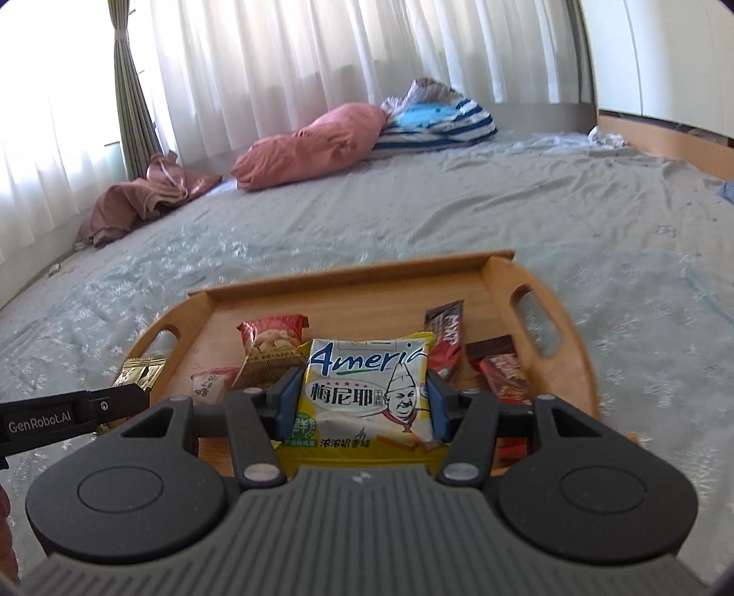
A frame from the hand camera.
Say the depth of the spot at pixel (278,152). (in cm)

It's about 100.7cm away.

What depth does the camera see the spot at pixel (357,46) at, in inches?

50.2in from the camera.

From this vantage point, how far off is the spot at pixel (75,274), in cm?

75.7cm.

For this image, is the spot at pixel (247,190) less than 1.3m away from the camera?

Yes.

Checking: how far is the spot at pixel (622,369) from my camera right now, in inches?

About 7.7in.

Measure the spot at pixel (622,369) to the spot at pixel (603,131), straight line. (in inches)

Around 47.8in, point to point.

